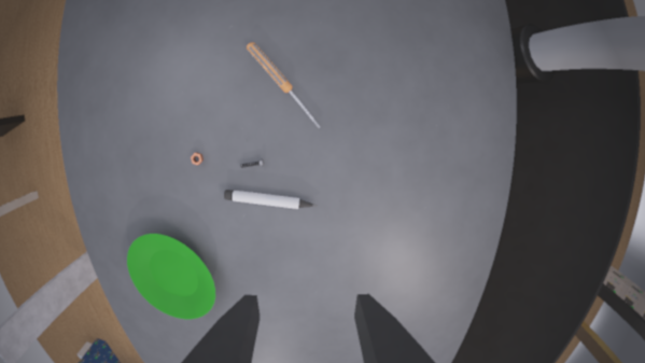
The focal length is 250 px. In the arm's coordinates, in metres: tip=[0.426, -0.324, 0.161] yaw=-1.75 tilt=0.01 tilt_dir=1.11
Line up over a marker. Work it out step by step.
Marker: pixel (266, 199)
Where the gripper would land: (307, 185)
Offset right in the image ≈ -0.047 m
Offset up in the image ≈ -0.012 m
Image right, in the arm's axes = (cos(yaw), sin(yaw)) = (cos(-1.75), sin(-1.75)) = (-0.178, -0.984)
Image up, in the arm's axes = (-sin(yaw), cos(yaw)) = (0.984, -0.178)
Move = offset right × image right + offset up × image up = -0.047 × (-0.178, -0.984) + (-0.012) × (0.984, -0.178) = (-0.003, 0.048) m
Target = tip + move = (0.426, -0.324) + (-0.003, 0.048) = (0.423, -0.276) m
Length of the move = √((-0.003)² + 0.048²) = 0.048 m
Lined up before the move (within 0.02 m)? 0.048 ≥ 0.02, so no
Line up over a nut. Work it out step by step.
Nut: pixel (200, 158)
Where the gripper would land: (307, 185)
Offset right in the image ≈ -0.123 m
Offset up in the image ≈ 0.037 m
Image right, in the arm's axes = (cos(yaw), sin(yaw)) = (cos(-1.75), sin(-1.75)) = (-0.178, -0.984)
Image up, in the arm's axes = (-sin(yaw), cos(yaw)) = (0.984, -0.178)
Move = offset right × image right + offset up × image up = -0.123 × (-0.178, -0.984) + 0.037 × (0.984, -0.178) = (0.058, 0.114) m
Target = tip + move = (0.426, -0.324) + (0.058, 0.114) = (0.484, -0.210) m
Length of the move = √(0.058² + 0.114²) = 0.128 m
Lined up before the move (within 0.02 m)? 0.128 ≥ 0.02, so no
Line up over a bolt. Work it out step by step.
Bolt: pixel (253, 164)
Where the gripper would land: (307, 185)
Offset right in the image ≈ -0.061 m
Offset up in the image ≈ 0.028 m
Image right, in the arm's axes = (cos(yaw), sin(yaw)) = (cos(-1.75), sin(-1.75)) = (-0.178, -0.984)
Image up, in the arm's axes = (-sin(yaw), cos(yaw)) = (0.984, -0.178)
Move = offset right × image right + offset up × image up = -0.061 × (-0.178, -0.984) + 0.028 × (0.984, -0.178) = (0.038, 0.055) m
Target = tip + move = (0.426, -0.324) + (0.038, 0.055) = (0.464, -0.269) m
Length of the move = √(0.038² + 0.055²) = 0.067 m
Lined up before the move (within 0.02 m)? 0.067 ≥ 0.02, so no
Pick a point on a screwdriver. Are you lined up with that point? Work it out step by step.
Screwdriver: pixel (275, 74)
Where the gripper would land: (307, 185)
Offset right in the image ≈ -0.034 m
Offset up in the image ≈ 0.125 m
Image right, in the arm's axes = (cos(yaw), sin(yaw)) = (cos(-1.75), sin(-1.75)) = (-0.178, -0.984)
Image up, in the arm's axes = (-sin(yaw), cos(yaw)) = (0.984, -0.178)
Move = offset right × image right + offset up × image up = -0.034 × (-0.178, -0.984) + 0.125 × (0.984, -0.178) = (0.129, 0.011) m
Target = tip + move = (0.426, -0.324) + (0.129, 0.011) = (0.555, -0.313) m
Length of the move = √(0.129² + 0.011²) = 0.129 m
Lined up (within 0.02 m)? 0.129 ≥ 0.02, so no
